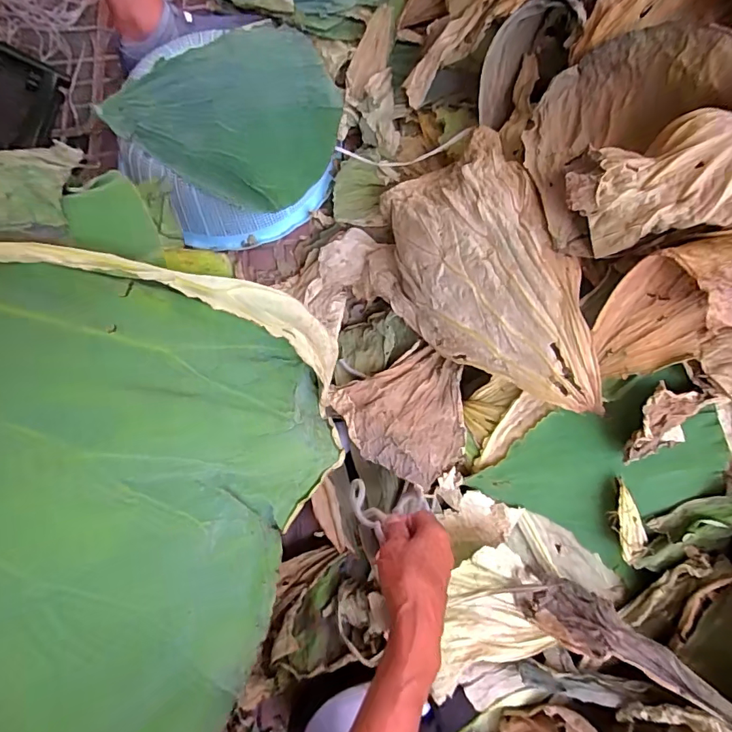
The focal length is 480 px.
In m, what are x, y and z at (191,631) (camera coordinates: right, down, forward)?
(-0.106, 0.161, 0.294)

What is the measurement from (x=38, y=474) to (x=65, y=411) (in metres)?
0.03

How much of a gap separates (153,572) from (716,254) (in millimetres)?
499

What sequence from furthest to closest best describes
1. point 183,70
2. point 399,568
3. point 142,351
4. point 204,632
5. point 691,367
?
point 183,70
point 691,367
point 399,568
point 204,632
point 142,351

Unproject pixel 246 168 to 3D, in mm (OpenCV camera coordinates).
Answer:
(-165, -272, 668)

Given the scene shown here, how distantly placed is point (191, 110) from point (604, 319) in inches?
24.00

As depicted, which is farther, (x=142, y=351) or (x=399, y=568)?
(x=399, y=568)

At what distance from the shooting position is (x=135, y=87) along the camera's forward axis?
70.2 cm

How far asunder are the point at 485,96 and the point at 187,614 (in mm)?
670

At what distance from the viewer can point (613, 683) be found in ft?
1.74

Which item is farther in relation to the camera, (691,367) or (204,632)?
(691,367)

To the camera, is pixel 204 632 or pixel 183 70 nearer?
pixel 204 632

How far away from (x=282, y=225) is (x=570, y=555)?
61.1 centimetres

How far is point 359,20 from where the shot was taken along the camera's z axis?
818 mm

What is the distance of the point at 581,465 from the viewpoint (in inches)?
21.88

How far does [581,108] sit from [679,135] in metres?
0.15

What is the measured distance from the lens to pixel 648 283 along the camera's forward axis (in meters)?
0.48

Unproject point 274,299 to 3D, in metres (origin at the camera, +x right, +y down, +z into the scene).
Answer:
(-0.060, -0.044, 0.321)

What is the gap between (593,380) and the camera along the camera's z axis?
511 mm

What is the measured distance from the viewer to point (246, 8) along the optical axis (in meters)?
0.85

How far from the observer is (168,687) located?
0.28 meters

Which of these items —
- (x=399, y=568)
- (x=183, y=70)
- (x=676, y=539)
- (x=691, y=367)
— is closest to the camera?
(x=399, y=568)

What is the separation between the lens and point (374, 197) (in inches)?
28.41
